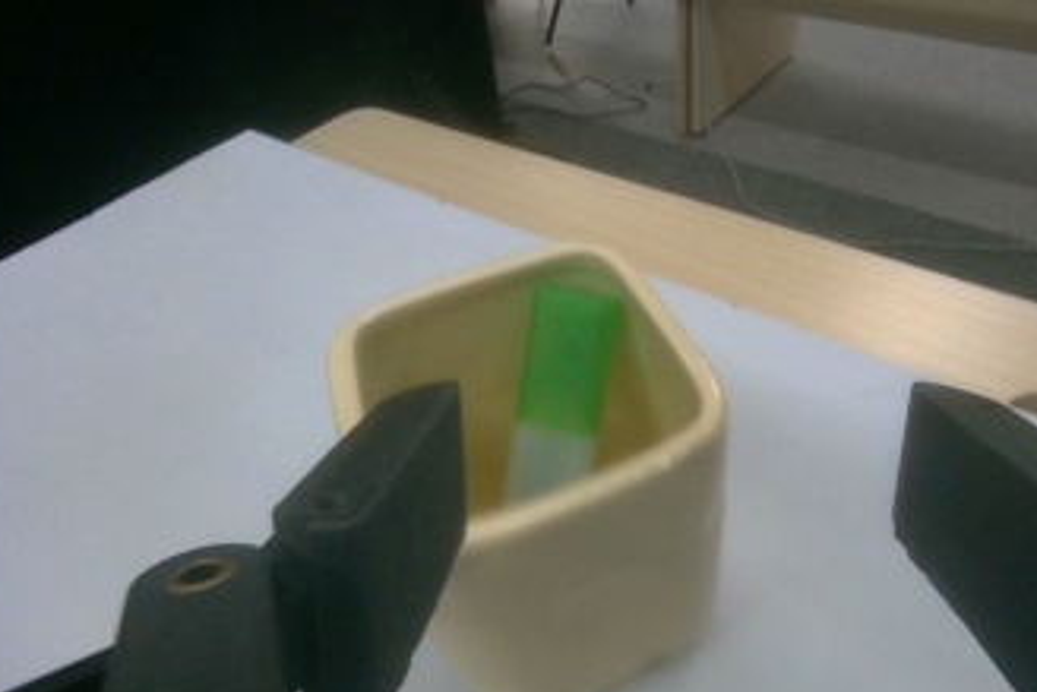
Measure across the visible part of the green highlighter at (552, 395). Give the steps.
Real span ≈ 2.2 cm
Opposite edges: (519, 390), (603, 403)
Apparent span = sqrt((603 - 519)^2 + (403 - 390)^2) = 85 px
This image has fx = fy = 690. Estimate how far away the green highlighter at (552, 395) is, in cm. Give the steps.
Depth = focal length * real span / apparent span = 690 * 2.2 / 85 = 17.9 cm
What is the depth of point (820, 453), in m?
0.28
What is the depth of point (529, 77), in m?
2.10
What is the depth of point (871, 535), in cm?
25.3
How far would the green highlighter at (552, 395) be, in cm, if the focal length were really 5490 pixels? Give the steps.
Depth = focal length * real span / apparent span = 5490 * 2.2 / 85 = 142.1 cm
